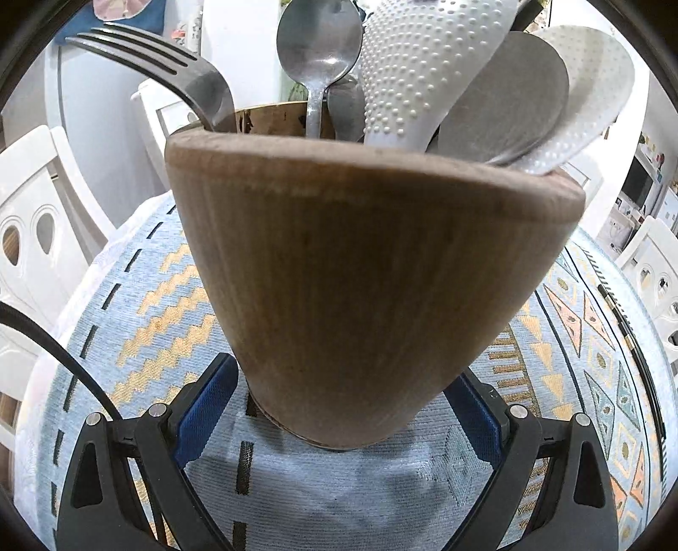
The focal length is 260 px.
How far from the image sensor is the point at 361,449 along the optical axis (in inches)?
4.03

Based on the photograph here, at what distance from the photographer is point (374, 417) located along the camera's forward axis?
0.229 ft

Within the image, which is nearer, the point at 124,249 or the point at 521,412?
the point at 521,412

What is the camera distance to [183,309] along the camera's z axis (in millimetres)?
147

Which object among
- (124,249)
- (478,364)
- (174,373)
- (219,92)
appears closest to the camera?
(219,92)

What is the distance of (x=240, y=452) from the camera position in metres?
0.094

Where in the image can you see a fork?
(170,72)

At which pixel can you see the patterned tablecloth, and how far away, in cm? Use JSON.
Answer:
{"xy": [140, 305], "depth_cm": 14.2}

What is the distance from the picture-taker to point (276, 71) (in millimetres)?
560

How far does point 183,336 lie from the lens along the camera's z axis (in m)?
0.134

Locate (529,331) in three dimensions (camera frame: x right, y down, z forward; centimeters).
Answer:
(15.0, 3.7, 15.8)

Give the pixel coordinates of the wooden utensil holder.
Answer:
[365,288]

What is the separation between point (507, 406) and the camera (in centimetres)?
6.6

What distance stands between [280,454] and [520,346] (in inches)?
6.63

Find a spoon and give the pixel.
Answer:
(318, 47)

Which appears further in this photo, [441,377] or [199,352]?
[199,352]

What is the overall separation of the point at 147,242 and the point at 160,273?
0.048m

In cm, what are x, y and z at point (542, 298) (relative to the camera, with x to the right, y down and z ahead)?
(19.4, 1.4, 18.7)

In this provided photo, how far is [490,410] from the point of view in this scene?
0.066 meters

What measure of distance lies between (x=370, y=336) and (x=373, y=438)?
0.075 m

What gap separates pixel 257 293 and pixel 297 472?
9.8 centimetres
